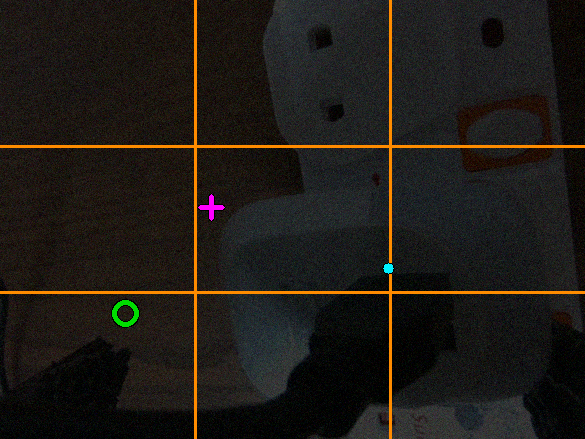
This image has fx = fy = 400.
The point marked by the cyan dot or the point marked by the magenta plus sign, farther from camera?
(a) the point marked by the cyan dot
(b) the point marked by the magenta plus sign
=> (b)
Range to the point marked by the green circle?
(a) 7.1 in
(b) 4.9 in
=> (a)
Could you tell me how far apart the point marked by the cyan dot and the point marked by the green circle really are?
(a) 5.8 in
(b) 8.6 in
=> (a)
